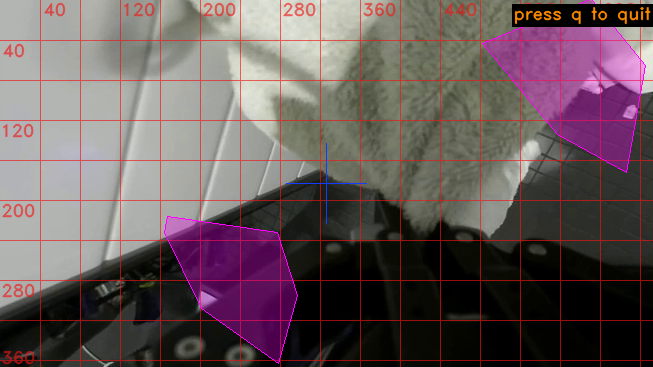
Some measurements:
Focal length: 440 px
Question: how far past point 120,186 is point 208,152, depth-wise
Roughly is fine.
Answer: 0.06 m

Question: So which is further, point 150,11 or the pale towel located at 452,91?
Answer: point 150,11

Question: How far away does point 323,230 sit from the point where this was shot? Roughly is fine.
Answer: 1.61 m

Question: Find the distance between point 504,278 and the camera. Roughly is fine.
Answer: 0.10 m

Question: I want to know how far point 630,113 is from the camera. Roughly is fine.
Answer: 1.23 m

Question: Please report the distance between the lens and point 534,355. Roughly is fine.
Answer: 0.08 m

